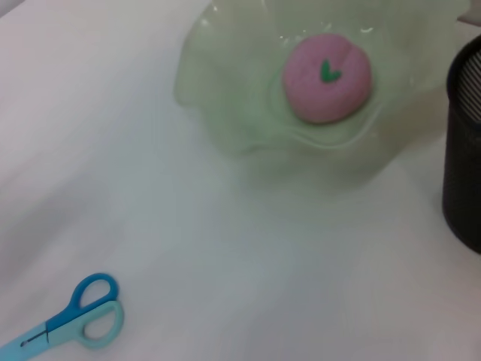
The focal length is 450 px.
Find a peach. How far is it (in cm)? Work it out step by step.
Pixel: (325, 76)
Edges: (283, 86), (370, 69)
Apparent span = √((370 - 283)² + (86 - 69)²) = 89 px
Real span ≈ 6.4 cm
Depth = focal length × real span / apparent span = 450 × 6.4 / 89 = 32.4 cm
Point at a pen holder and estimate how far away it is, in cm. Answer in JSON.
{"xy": [463, 150], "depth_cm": 21.6}
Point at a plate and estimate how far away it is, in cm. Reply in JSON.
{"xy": [225, 98], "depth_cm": 37.5}
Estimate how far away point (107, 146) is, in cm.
41.9
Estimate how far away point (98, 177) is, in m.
0.399
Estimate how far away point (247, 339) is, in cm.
27.6
